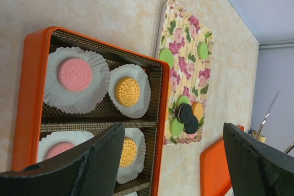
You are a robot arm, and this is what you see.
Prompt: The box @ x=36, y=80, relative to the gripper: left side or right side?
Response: Left

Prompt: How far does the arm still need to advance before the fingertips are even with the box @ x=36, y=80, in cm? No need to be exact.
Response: 7 centimetres

